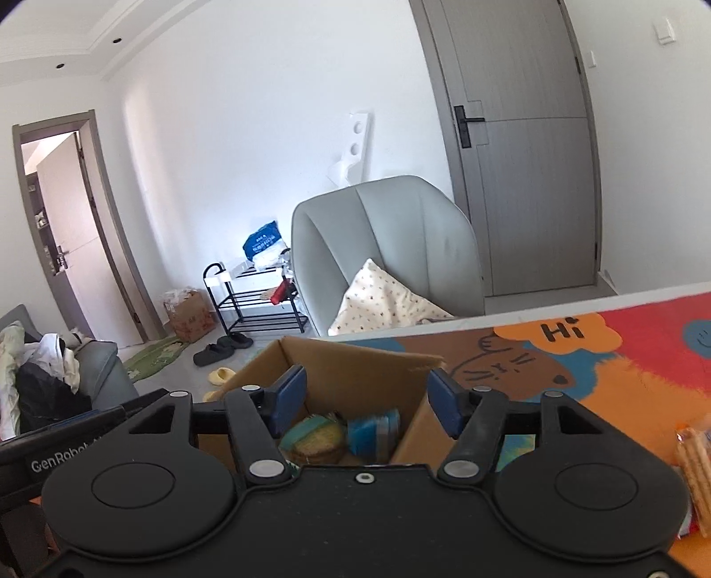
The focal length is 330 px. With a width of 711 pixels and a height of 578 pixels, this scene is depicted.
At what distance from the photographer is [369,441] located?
0.751 ft

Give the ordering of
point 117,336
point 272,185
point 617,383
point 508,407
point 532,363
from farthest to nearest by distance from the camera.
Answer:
point 117,336, point 272,185, point 532,363, point 617,383, point 508,407

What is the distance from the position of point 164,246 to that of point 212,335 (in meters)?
0.798

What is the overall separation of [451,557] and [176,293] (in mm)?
2617

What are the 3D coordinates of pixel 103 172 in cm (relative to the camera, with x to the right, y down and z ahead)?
(-197.8, -91.2, 179.7)

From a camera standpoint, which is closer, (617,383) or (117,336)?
(617,383)

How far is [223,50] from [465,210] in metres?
1.753

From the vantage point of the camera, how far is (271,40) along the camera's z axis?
1425 mm

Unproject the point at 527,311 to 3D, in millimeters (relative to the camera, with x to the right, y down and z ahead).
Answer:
(218, 25, 408)

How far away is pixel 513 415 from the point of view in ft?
0.268

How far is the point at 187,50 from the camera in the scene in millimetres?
1498

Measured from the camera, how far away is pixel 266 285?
2.075 metres

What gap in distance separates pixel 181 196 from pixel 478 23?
83.81 inches

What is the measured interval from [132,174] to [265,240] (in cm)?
135.9

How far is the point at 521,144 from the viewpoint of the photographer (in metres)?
1.451

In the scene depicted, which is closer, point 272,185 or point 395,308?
point 395,308

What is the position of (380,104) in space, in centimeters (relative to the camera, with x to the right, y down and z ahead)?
(7.8, -96.9, 151.0)

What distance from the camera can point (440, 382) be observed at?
0.109 m

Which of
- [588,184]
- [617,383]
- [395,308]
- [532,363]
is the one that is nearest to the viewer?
[617,383]

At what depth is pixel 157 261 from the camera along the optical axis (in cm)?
224.8

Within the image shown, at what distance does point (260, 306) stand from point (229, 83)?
4.817 feet

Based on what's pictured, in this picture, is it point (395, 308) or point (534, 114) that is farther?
point (534, 114)

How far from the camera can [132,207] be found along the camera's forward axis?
2020 mm
